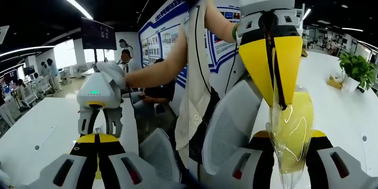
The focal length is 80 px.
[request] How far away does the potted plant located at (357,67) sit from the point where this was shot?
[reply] Somewhere near 378 millimetres.
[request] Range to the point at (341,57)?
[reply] Somewhere near 501 millimetres.
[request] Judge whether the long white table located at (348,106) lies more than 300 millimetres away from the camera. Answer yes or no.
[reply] Yes.
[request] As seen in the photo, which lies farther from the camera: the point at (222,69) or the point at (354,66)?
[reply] The point at (222,69).
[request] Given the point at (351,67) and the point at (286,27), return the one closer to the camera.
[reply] The nearer one is the point at (286,27).
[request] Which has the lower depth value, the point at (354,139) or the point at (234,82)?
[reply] Looks like the point at (354,139).
